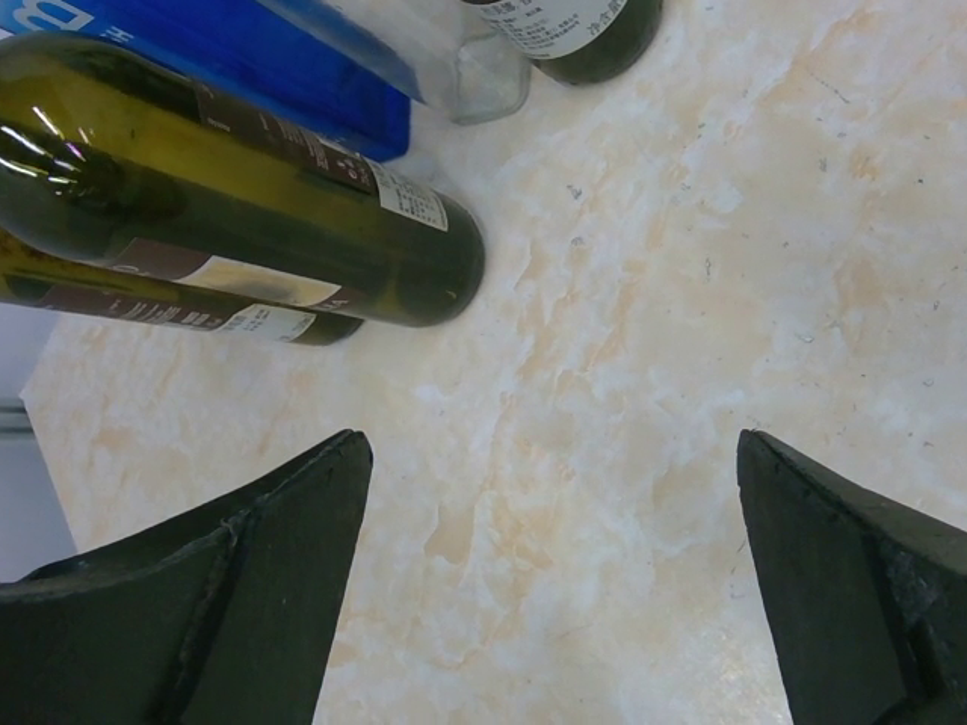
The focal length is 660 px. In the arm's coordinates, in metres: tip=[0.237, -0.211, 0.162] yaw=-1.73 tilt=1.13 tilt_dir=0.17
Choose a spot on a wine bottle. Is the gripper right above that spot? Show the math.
Wine bottle: pixel (582, 38)
Where the gripper would land: (745, 456)
Offset right in the picture ≈ -0.048 m
Offset up in the picture ≈ 0.179 m
Picture right, in the arm's axes = (cos(yaw), sin(yaw)) = (cos(-1.73), sin(-1.73)) = (-0.159, -0.987)
Picture up, in the arm's axes = (-sin(yaw), cos(yaw)) = (0.987, -0.159)
Move = offset right · picture right + offset up · picture up = -0.048 · (-0.159, -0.987) + 0.179 · (0.987, -0.159) = (0.184, 0.019) m
New position = tip + move = (0.237, -0.211) + (0.184, 0.019) = (0.421, -0.192) m
Length of the move = √(0.184² + 0.019²) = 0.185 m
Lined up (within 0.02 m)? 0.185 ≥ 0.02, so no
